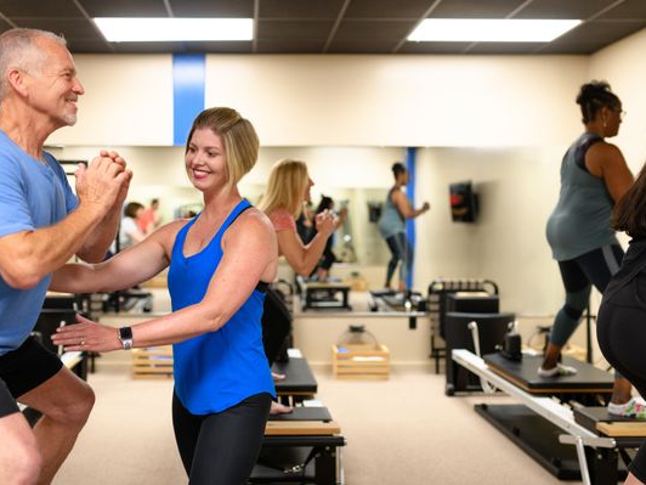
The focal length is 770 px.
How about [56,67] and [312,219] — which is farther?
[312,219]

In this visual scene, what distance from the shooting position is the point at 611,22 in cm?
580

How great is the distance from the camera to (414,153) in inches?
279

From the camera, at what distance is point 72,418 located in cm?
216

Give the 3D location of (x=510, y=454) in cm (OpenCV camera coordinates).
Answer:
(104, 118, 426)

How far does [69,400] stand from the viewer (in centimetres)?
213

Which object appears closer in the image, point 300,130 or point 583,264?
point 583,264

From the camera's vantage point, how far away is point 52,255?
167 cm

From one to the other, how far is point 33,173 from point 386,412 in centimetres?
382

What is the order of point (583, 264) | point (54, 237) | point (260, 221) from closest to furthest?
point (54, 237)
point (260, 221)
point (583, 264)

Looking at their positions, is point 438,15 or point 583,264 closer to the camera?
point 583,264

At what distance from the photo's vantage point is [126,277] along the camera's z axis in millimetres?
2154

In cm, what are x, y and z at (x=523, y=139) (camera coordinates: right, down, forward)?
(184, -94, 700)

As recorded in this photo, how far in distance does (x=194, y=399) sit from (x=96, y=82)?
5328 millimetres

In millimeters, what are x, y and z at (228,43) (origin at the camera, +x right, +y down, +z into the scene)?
(-788, -1667, 6406)

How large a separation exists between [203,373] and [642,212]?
4.05 ft

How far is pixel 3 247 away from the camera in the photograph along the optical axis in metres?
1.63

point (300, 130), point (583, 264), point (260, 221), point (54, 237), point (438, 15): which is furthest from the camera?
point (300, 130)

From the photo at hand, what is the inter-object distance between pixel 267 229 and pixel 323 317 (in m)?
4.87

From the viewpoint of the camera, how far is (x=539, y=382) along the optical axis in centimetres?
426

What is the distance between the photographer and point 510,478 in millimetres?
3828

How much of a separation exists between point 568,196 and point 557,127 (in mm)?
3426

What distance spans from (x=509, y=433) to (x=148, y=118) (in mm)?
4100
